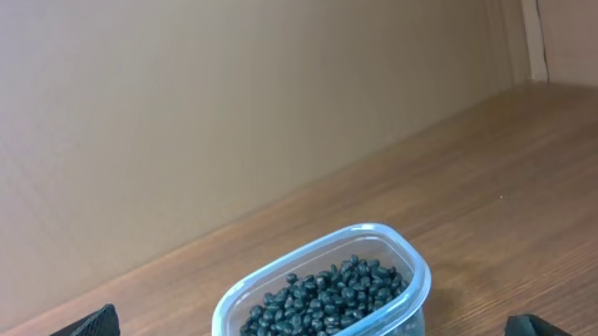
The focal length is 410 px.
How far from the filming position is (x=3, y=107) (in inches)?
21.01

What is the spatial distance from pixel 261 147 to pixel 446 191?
278 mm

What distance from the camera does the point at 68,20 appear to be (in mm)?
522

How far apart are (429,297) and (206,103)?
39.8cm

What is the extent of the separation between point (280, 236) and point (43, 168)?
335 mm

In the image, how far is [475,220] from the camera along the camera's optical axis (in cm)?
40.8

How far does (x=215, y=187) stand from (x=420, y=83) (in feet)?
1.18

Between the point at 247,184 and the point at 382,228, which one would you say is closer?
the point at 382,228

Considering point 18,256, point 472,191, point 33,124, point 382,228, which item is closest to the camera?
point 382,228

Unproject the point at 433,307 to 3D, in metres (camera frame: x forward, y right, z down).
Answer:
(0.330, 0.112, 0.117)

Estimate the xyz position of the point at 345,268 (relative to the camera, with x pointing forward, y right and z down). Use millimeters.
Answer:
(328, 38, 83)

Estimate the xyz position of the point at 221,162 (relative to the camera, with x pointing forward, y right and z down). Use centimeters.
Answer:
(61.2, -11.5, -0.8)

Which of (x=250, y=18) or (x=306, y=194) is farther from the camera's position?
(x=306, y=194)

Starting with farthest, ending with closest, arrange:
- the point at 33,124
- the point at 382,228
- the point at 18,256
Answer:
the point at 18,256
the point at 33,124
the point at 382,228

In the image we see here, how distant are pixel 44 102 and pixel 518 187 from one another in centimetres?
58.9

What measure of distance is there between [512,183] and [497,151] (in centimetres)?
8.6

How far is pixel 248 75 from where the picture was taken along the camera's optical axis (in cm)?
58.4

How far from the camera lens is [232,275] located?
1.644 feet

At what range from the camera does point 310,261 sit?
34.3 centimetres

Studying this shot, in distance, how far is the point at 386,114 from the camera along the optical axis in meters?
0.65

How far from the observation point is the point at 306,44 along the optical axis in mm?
589

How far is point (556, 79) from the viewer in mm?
642

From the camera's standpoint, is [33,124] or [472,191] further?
[33,124]
